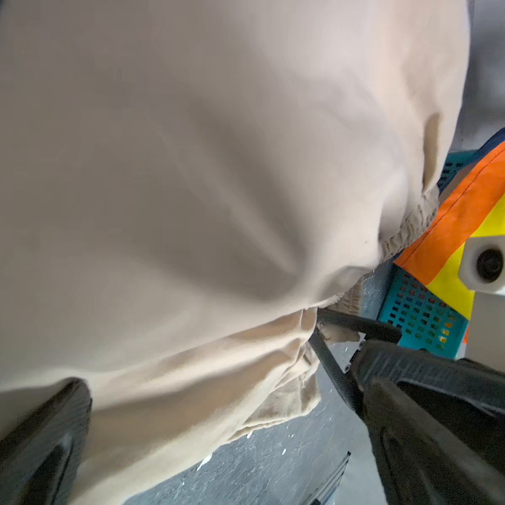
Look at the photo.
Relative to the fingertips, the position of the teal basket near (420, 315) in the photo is higher.
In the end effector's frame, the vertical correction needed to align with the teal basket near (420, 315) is 18.9 cm down.
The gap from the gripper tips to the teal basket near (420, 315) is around 43.1 cm.
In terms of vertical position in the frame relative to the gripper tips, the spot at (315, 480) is further down.
